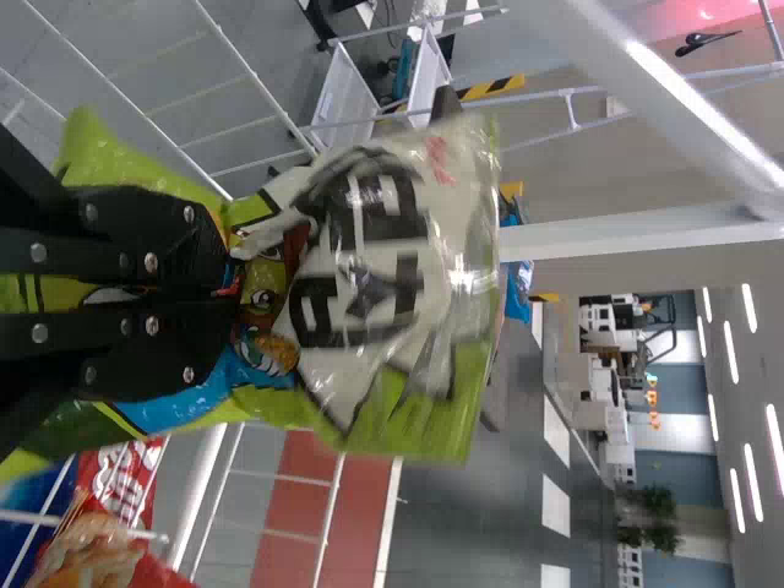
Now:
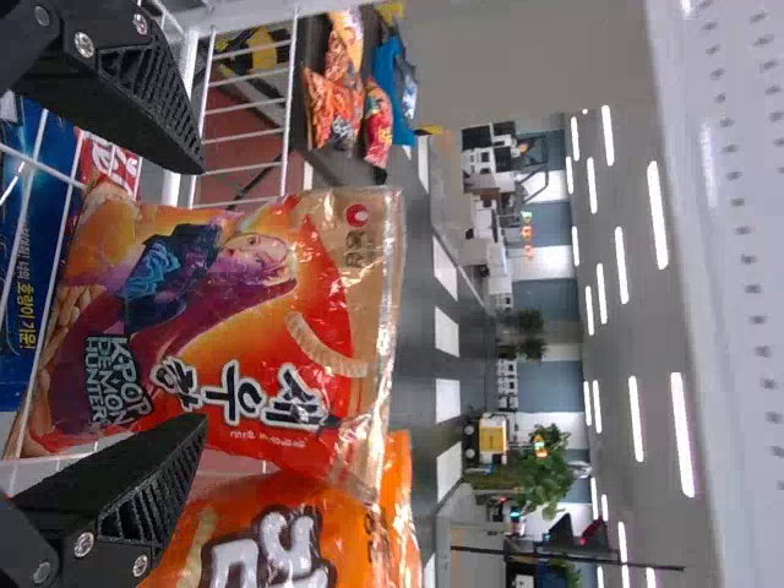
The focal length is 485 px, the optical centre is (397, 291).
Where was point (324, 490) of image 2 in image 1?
out of view
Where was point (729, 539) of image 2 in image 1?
out of view
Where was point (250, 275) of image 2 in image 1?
out of view
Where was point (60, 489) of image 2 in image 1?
on the gripper
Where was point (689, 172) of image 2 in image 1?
out of view
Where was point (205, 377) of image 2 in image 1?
out of view
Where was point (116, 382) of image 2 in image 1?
out of view
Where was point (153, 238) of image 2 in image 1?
out of view
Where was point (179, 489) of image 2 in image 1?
on the gripper
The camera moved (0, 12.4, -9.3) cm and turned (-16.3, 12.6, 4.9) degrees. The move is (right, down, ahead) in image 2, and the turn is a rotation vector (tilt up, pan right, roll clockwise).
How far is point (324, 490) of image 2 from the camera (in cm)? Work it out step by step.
Same point in image 1: out of view, so can't triangulate
Estimated depth ~ 24.7 cm
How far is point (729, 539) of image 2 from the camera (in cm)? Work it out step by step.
Same point in image 1: out of view, so can't triangulate
Estimated depth ~ 22.7 cm
